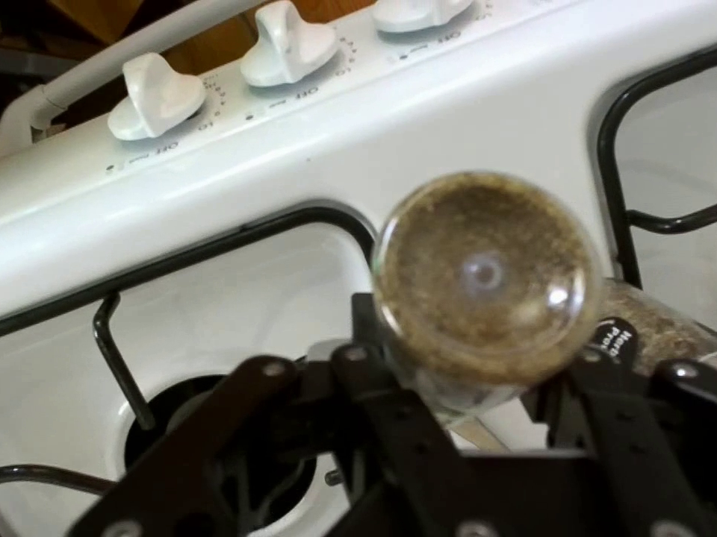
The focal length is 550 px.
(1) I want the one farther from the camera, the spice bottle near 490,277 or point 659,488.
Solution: spice bottle near 490,277
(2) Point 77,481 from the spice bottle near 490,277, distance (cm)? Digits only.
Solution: 21.2
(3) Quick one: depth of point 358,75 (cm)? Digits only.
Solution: 24.8
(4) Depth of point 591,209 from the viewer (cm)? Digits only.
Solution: 24.7
